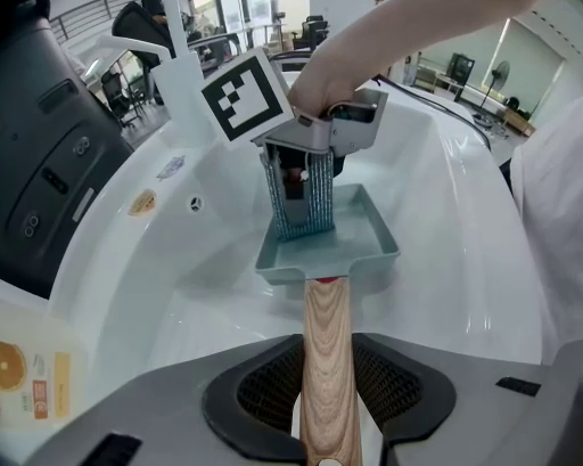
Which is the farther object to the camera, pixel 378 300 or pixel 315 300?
pixel 378 300

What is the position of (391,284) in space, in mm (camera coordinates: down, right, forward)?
(64, 125, 188)

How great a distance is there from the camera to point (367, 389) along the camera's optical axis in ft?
0.203

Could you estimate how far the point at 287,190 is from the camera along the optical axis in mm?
181

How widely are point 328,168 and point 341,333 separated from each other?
6.98 inches

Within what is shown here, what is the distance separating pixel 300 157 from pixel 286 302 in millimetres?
164

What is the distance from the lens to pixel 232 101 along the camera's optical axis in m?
0.117

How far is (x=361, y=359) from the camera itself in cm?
7.2

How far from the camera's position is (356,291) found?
0.197 metres

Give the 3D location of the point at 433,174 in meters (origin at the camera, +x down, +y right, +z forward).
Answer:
(-0.088, 0.193, 0.187)

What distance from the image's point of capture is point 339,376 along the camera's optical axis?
0.243 feet

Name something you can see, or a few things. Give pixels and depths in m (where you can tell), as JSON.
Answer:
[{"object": "scrubber", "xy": [302, 197], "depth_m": 0.189}, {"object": "pan", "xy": [353, 251]}, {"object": "wooden handle", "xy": [328, 346], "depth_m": 0.089}, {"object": "orange label", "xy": [7, 370]}]

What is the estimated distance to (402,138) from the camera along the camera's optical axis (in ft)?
0.855

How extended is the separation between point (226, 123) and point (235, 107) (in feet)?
0.048

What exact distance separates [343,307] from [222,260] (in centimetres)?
20.1

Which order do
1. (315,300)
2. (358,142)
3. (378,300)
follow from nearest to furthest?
(315,300) < (358,142) < (378,300)

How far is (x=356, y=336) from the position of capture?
8.3 centimetres

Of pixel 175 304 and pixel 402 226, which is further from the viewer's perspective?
pixel 402 226
